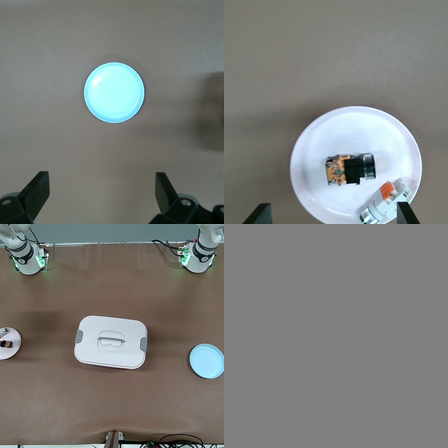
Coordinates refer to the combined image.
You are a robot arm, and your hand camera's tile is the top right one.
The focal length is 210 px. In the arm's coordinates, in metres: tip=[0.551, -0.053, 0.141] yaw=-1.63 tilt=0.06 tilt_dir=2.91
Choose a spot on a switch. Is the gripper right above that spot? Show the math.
Switch: pixel (349, 169)
Where the gripper would land: (340, 151)
Offset right in the picture ≈ 0.013 m
Offset up in the picture ≈ -0.017 m
Picture right, in the arm's axes = (cos(yaw), sin(yaw)) = (cos(-1.63), sin(-1.63)) = (-0.059, -0.998)
Picture up, in the arm's axes = (-sin(yaw), cos(yaw)) = (0.998, -0.059)
Move = offset right × picture right + offset up × picture up = 0.013 × (-0.059, -0.998) + (-0.017) × (0.998, -0.059) = (-0.018, -0.012) m
Target = tip + move = (0.551, -0.053) + (-0.018, -0.012) = (0.533, -0.065) m
Distance to move = √((-0.018)² + (-0.012)²) = 0.022 m
Lined up (within 0.02 m)? 0.022 ≥ 0.02, so no
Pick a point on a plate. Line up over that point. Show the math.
Plate: pixel (336, 134)
Where the gripper would land: (340, 151)
Offset right in the picture ≈ -0.006 m
Offset up in the picture ≈ 0.027 m
Picture right, in the arm's axes = (cos(yaw), sin(yaw)) = (cos(-1.63), sin(-1.63)) = (-0.059, -0.998)
Picture up, in the arm's axes = (-sin(yaw), cos(yaw)) = (0.998, -0.059)
Move = offset right × picture right + offset up × picture up = -0.006 × (-0.059, -0.998) + 0.027 × (0.998, -0.059) = (0.027, 0.004) m
Target = tip + move = (0.551, -0.053) + (0.027, 0.004) = (0.578, -0.049) m
Distance to move = √(0.027² + 0.004²) = 0.027 m
Already lined up (within 0.02 m)? 0.027 ≥ 0.02, so no
